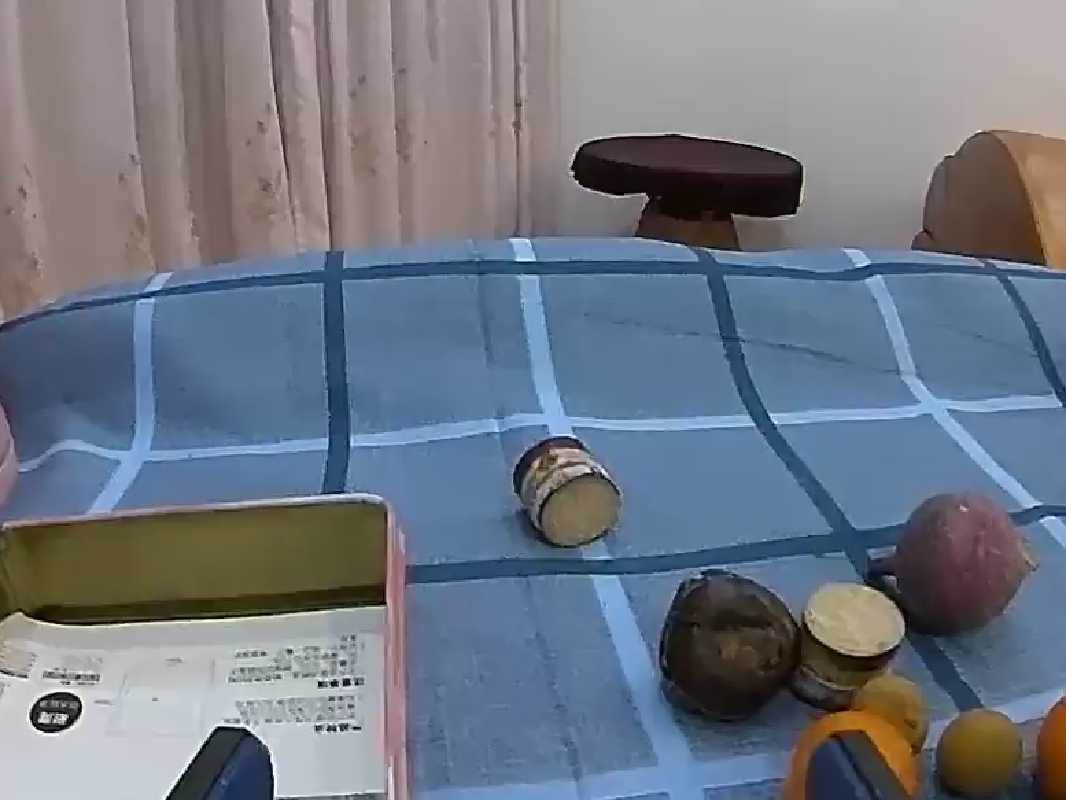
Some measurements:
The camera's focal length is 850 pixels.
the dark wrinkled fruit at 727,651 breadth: 4.1 cm.
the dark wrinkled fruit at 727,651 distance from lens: 24.1 cm.
